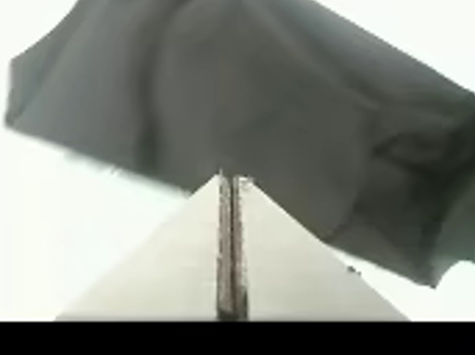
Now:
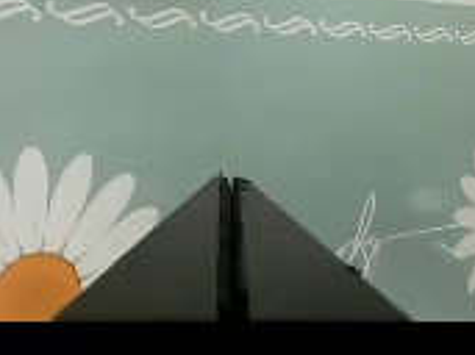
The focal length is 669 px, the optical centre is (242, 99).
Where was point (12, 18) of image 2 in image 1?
out of view
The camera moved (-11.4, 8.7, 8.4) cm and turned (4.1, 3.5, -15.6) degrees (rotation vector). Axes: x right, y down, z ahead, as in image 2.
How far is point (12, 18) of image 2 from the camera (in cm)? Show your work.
Same point in image 1: out of view, so can't triangulate
Depth ≈ 25.3 cm
